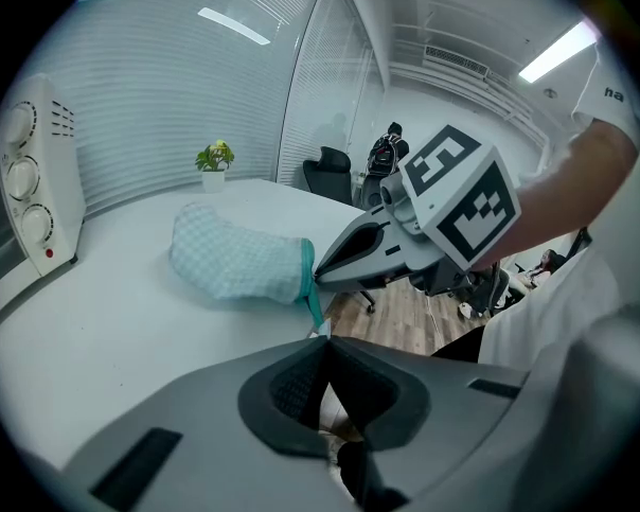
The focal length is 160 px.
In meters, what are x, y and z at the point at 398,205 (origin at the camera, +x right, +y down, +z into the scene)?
(0.067, -0.044, 0.124)

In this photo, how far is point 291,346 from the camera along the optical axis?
0.09 meters

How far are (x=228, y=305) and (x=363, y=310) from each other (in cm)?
120.5

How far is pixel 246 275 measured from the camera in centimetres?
16.9

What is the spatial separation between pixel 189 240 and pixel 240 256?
0.205 feet

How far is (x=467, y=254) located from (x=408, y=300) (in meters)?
1.59

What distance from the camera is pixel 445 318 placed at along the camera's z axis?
128.4cm

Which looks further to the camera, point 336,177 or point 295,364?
point 336,177

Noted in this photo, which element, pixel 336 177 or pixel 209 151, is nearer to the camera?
pixel 209 151

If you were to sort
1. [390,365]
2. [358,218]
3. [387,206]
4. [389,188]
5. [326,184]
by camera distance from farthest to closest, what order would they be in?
[326,184] → [358,218] → [387,206] → [389,188] → [390,365]

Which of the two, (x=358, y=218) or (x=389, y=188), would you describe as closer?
(x=389, y=188)

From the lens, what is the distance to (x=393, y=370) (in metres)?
0.06

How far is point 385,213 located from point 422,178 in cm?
6.6

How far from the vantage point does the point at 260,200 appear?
439mm

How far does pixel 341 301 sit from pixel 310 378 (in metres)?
1.20

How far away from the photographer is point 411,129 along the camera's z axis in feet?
6.69

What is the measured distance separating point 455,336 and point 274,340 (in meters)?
1.75

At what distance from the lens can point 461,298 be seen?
5.340 ft

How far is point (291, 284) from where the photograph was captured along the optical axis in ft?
0.54

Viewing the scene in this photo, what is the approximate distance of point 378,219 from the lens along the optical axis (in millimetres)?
157

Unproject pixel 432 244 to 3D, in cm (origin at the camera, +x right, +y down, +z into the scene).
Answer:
(7.8, -0.9, 9.6)

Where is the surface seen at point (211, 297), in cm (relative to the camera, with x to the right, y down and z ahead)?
(-12.0, 4.5, 15.4)

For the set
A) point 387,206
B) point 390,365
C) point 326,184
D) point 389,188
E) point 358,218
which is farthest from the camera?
point 326,184
